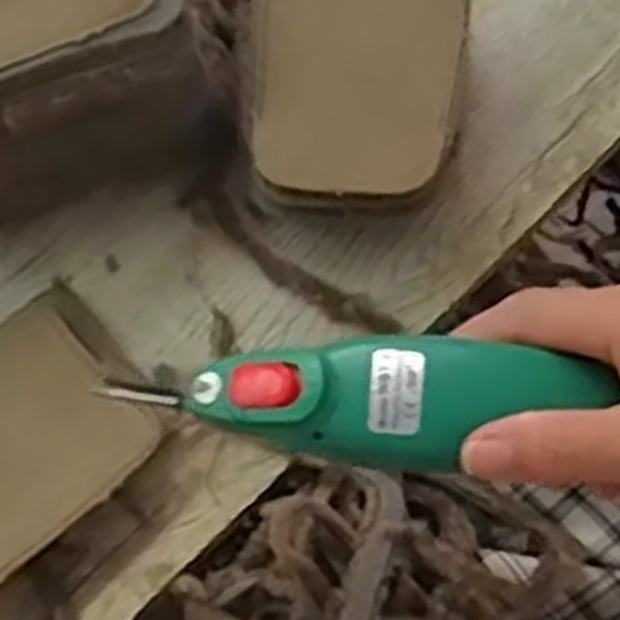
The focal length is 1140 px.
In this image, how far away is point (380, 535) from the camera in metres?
0.464

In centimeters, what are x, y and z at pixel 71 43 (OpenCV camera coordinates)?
(-9.0, -10.2, 44.2)

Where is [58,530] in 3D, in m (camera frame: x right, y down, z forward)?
(-0.099, 0.088, 0.470)

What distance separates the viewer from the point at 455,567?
0.470m

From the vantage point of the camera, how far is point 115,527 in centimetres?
49.1

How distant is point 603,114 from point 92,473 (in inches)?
11.06

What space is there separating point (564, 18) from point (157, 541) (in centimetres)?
30.6

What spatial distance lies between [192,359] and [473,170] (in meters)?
0.155

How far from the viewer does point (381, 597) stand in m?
0.453

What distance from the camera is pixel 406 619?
0.451 m

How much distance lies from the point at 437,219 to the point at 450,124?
5.5cm

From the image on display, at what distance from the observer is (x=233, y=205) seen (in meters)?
0.520

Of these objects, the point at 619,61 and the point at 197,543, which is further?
the point at 619,61

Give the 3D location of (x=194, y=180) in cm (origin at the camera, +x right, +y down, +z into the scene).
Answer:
(-5.2, -5.9, 52.7)

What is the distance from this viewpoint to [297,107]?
0.481 m

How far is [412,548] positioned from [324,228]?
0.487ft

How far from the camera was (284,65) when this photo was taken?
486 mm

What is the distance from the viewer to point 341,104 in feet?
1.565

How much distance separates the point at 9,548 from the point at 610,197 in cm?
75.9
